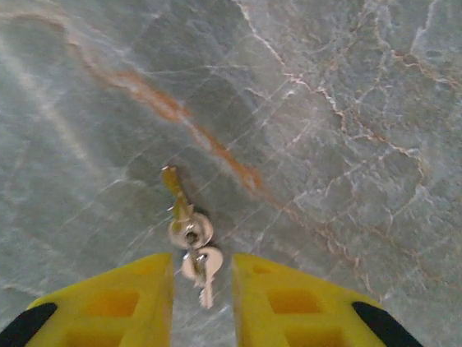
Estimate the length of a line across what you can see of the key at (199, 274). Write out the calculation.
Real span ≈ 1.1 cm
Edge pixels: (182, 271), (213, 278)
Apparent span = √((213 - 182)² + (278 - 271)²) = 32 px
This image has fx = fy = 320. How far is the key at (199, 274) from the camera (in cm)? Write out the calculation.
Distance = focal length · real span / apparent span = 320 · 1.1 / 32 = 11.0 cm
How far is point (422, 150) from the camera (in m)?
0.097
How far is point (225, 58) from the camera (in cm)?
8.1
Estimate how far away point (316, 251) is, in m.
0.112
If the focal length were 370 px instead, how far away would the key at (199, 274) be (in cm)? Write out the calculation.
Distance = focal length · real span / apparent span = 370 · 1.1 / 32 = 12.7 cm
